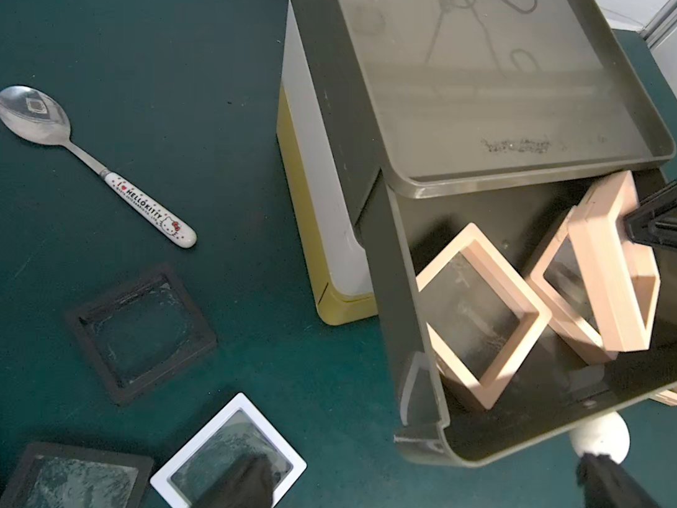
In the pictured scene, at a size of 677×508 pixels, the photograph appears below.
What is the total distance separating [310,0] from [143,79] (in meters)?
0.242

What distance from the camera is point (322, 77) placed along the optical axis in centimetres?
23.1

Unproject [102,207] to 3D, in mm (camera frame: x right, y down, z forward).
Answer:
(-176, -34, 369)

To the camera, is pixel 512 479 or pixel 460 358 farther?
pixel 512 479

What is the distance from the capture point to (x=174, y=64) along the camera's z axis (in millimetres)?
434

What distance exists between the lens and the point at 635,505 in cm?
6.6

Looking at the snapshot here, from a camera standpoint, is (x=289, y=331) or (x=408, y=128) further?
(x=289, y=331)

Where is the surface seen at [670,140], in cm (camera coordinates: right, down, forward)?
(20.2, -6.5, 21.8)

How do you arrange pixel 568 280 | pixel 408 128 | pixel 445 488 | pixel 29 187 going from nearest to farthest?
pixel 408 128 < pixel 568 280 < pixel 445 488 < pixel 29 187

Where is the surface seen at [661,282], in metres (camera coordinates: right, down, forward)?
(0.201, 0.017, 0.225)

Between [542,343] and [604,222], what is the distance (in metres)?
0.076

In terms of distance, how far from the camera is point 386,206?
0.175 metres

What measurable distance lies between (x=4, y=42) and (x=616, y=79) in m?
0.484

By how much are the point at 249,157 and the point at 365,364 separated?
0.205 m

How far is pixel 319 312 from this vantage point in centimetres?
35.8

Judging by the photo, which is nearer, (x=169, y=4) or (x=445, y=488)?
(x=445, y=488)

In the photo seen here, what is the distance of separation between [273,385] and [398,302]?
0.652 ft

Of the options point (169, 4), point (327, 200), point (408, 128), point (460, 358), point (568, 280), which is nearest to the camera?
point (408, 128)

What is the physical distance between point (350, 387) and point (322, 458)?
0.169ft

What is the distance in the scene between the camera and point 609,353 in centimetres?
21.7

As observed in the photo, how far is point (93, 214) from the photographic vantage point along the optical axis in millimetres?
365

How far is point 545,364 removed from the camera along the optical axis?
224 mm

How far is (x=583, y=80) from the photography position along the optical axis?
0.758 ft
